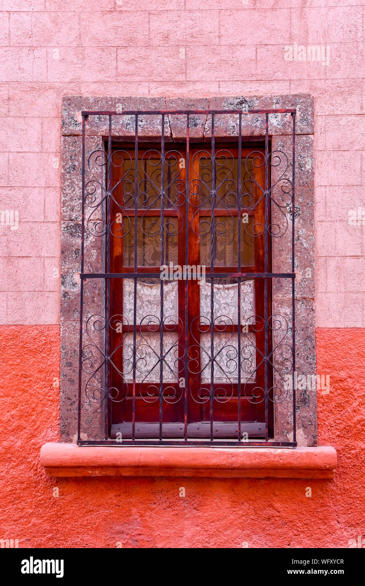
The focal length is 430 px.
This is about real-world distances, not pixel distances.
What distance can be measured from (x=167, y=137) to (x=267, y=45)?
926mm

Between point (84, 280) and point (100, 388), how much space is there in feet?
2.40

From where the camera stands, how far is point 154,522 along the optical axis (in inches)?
108

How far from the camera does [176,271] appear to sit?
2943 millimetres

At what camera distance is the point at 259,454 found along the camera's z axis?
2629mm

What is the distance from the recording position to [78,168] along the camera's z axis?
289 cm

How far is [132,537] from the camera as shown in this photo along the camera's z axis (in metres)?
2.73

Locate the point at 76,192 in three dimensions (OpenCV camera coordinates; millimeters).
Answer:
(-720, -681, 2889)

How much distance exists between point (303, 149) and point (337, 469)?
212 centimetres

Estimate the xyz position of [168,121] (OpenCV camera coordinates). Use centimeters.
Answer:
(-10, -116, 288)

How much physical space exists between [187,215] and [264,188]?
60cm

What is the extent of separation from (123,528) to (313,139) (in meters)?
2.84

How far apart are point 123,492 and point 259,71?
294 centimetres

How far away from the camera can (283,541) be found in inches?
107

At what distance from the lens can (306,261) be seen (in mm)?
2848

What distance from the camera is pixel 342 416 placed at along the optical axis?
2811 mm

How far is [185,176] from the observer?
2920 millimetres

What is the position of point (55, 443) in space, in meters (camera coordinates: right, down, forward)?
(-0.84, 0.99, 2.81)
